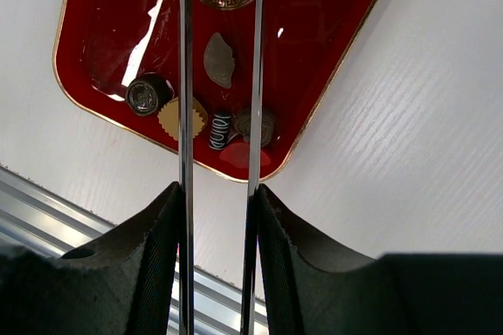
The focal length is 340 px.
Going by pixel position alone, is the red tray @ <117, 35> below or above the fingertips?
above
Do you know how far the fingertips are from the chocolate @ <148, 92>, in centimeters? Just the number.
10.0
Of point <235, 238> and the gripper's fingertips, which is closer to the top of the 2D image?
the gripper's fingertips
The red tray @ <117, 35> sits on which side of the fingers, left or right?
left
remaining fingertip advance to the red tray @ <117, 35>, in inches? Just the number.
4.7
